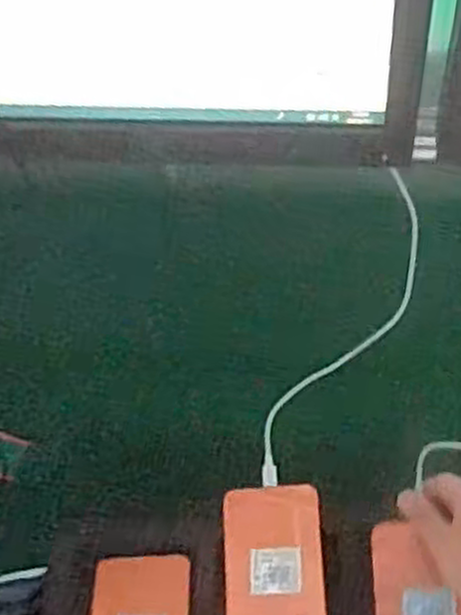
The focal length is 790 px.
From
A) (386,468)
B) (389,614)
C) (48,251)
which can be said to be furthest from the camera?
(48,251)

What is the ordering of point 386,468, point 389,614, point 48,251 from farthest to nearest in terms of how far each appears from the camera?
point 48,251 > point 386,468 > point 389,614

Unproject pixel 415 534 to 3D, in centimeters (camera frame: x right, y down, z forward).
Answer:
(13.7, 16.8, 56.3)

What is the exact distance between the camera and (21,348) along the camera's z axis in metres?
0.769

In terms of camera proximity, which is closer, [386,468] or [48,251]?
[386,468]

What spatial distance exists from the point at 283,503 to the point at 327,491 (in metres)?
0.037

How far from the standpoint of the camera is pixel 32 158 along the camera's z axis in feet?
2.256

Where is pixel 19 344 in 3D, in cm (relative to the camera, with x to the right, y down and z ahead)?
(-19.0, 3.5, 76.5)

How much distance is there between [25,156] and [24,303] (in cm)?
14.0

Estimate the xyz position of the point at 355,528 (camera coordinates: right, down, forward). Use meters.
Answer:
(0.103, 0.181, 0.632)

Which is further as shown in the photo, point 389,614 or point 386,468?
point 386,468

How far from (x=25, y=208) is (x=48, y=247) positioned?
1.72 inches

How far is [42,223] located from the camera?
72.3 centimetres

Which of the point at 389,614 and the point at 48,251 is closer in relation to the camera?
the point at 389,614

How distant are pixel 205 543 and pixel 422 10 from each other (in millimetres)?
459

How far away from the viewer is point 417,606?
565 mm

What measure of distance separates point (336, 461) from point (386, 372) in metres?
0.086

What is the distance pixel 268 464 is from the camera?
0.659m

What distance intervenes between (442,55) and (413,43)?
0.100ft

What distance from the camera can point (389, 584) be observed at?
1.862 ft

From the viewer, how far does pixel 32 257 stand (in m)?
0.740

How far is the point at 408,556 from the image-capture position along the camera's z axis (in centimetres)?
56.4

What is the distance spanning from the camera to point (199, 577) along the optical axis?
63.9cm
